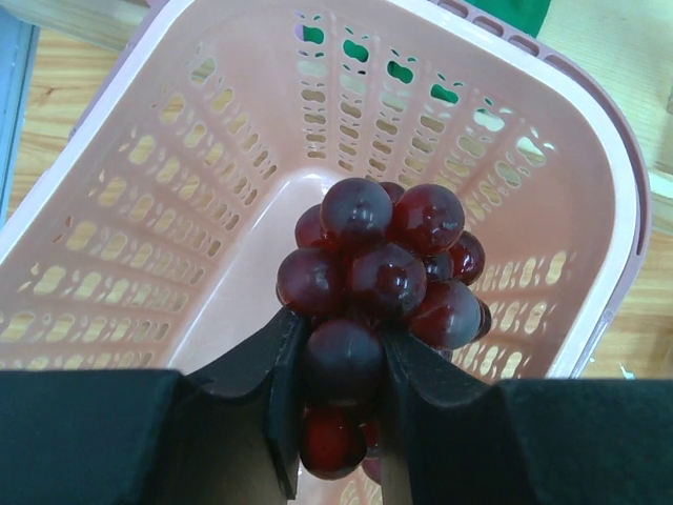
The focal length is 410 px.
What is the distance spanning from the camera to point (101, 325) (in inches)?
8.41

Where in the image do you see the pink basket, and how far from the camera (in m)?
(620,189), 0.138 m

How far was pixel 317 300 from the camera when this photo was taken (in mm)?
115

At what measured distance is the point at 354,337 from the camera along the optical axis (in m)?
0.104

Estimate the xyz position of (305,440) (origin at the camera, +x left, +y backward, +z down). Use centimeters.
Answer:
(1.0, -10.8, 4.9)

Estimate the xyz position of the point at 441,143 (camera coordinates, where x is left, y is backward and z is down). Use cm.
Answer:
(-5.0, -20.8, -5.7)

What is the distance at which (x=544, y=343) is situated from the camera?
14.7 cm

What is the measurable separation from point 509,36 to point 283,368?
14.2 cm

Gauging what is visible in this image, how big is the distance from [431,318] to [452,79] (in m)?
0.103

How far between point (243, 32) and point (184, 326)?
20.2 cm

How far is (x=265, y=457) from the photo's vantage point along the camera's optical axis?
7.1 centimetres

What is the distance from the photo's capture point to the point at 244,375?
0.254 ft

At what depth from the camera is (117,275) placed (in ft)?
0.670

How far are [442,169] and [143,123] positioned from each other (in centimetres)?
15.0

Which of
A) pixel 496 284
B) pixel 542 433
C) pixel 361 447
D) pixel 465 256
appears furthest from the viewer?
pixel 496 284

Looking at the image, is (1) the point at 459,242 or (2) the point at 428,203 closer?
(2) the point at 428,203

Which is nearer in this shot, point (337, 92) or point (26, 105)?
point (337, 92)

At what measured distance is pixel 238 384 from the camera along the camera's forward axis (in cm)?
7.1
